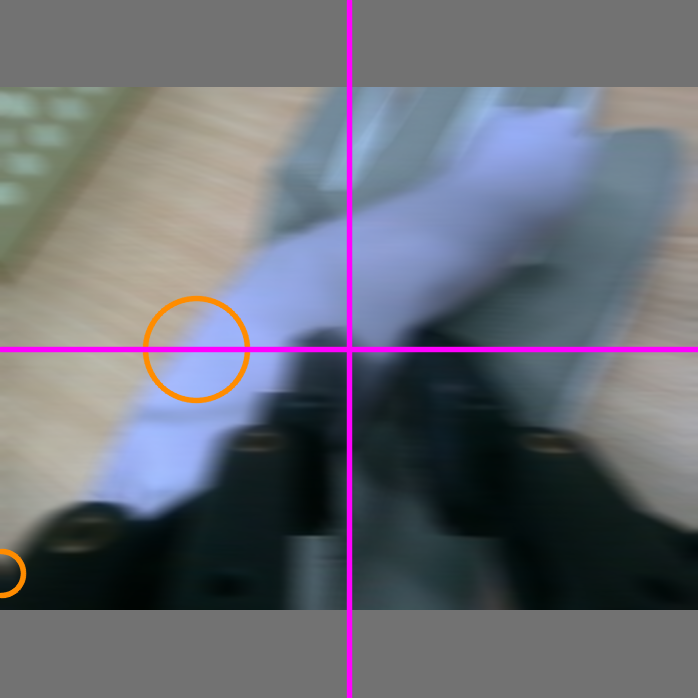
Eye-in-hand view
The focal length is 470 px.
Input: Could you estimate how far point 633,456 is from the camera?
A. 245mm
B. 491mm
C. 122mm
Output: C
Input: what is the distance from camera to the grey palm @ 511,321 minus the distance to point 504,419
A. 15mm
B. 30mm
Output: B
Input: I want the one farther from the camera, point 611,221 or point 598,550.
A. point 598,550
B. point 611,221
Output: B
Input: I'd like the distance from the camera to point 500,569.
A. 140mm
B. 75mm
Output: B
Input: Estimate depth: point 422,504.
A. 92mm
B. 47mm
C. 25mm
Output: A
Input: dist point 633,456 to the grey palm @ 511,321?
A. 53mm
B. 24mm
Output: A
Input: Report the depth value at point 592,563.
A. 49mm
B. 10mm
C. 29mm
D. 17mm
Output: A
